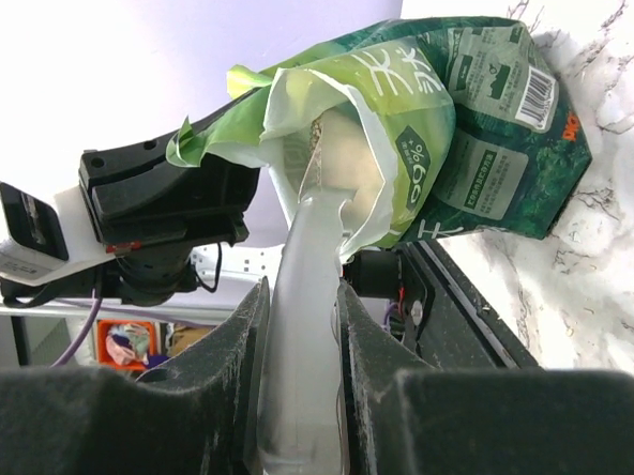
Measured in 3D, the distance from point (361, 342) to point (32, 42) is 80.7 centimeters.
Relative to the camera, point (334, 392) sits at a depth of 10.6 centimeters.
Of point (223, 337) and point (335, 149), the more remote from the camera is point (335, 149).
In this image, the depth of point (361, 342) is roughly 9.2 centimeters.
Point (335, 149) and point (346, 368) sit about 13.4 centimeters from each other.
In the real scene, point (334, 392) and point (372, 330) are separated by 2.0 centimeters, point to point.
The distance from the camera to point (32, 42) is 66.6 centimeters.
